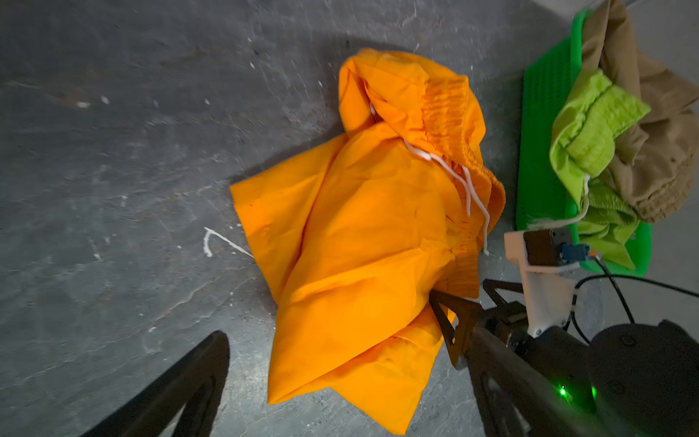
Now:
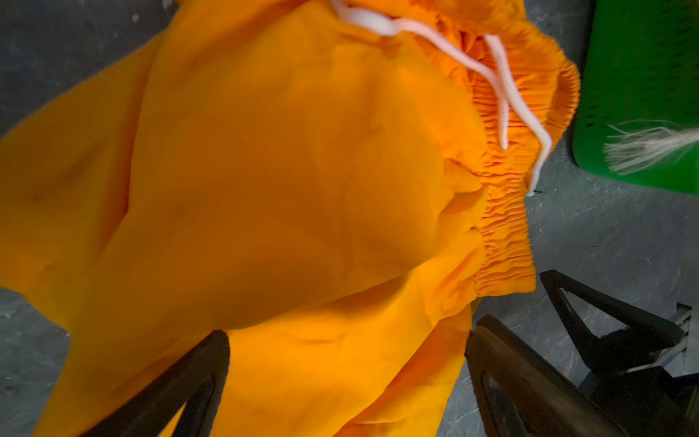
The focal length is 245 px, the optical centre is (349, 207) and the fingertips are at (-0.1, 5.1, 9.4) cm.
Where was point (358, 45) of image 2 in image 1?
[418, 160]
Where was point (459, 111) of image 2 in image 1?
[453, 194]
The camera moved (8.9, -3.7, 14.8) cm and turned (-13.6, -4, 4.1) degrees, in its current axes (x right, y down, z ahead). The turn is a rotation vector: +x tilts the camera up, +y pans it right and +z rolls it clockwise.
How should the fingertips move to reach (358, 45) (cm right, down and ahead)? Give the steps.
Same point in image 1: (418, 160)
Lens distortion: small
With the camera's turn undone = (418, 160) rotated by (13.6, 4, -4.1) degrees = (437, 87)
Disparity in x = 437 - 358 = 79 px
Pixels from centre = 437 - 349 = 88 px
Depth = (focal length * move right - pixels from centre * move ahead) / disparity = (245 * 8.9 - 88 * 14.8) / 79 = (2180.5 - 1302.4) / 79 = 878.1 / 79 = 11.1 cm
Right of the camera ~ 0.4 cm
Down from the camera ~ -6.9 cm
Offset = (right, down, depth) - fingertips = (0.4, -6.9, 11.1) - (-0.1, 5.1, 9.4) = (0.5, -12.0, 1.7) cm
Would closing now pinch that exact spot? no
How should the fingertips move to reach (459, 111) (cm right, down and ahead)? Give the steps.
Same point in image 1: (453, 194)
Lens distortion: small, but non-square pixels can throw off triangulation
Estimated depth ~ 12.2 cm
Right of the camera ~ 5.5 cm
Down from the camera ~ -4.5 cm
Offset = (right, down, depth) - fingertips = (5.5, -4.5, 12.2) - (-0.1, 5.1, 9.4) = (5.6, -9.6, 2.8) cm
Would closing now pinch that exact spot? no
